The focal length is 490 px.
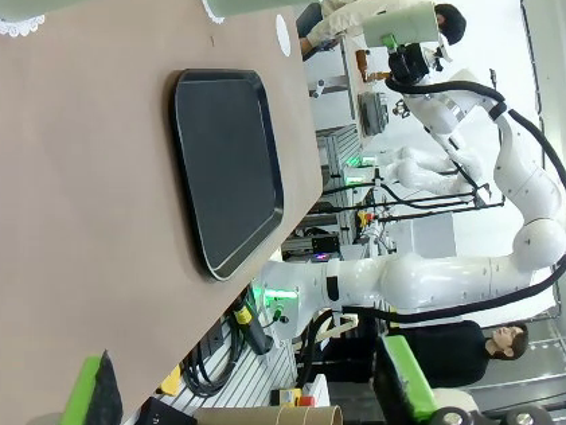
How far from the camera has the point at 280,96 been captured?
1083 mm

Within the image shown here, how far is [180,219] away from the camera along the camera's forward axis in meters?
0.55

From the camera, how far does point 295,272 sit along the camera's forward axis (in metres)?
1.09

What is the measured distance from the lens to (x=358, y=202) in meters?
2.77

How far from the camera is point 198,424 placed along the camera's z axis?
0.77 metres

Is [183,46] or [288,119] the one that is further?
[288,119]

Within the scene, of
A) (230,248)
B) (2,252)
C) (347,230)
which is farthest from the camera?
(347,230)

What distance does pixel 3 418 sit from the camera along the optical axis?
261 mm

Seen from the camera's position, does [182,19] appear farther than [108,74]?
Yes

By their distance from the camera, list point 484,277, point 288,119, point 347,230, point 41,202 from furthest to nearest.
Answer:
point 347,230
point 288,119
point 484,277
point 41,202

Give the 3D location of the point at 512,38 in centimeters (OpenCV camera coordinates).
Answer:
(175.1, -128.0, 324.2)

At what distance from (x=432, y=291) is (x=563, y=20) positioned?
423.2 centimetres

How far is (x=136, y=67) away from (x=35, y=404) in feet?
1.13

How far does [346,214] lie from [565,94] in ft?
10.05

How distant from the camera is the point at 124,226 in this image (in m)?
0.43

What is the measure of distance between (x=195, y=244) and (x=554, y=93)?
4.63 meters

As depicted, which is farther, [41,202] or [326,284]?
[326,284]

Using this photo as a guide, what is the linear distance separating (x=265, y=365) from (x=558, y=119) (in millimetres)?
4298

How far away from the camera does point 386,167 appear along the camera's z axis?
2852 millimetres

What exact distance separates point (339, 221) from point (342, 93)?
0.68 meters

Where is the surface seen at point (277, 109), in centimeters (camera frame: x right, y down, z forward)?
(-1.1, -22.4, 104.9)

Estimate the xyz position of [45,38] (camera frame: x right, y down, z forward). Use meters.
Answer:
(-0.189, -0.138, 0.340)

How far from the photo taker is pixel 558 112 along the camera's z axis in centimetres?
417.6
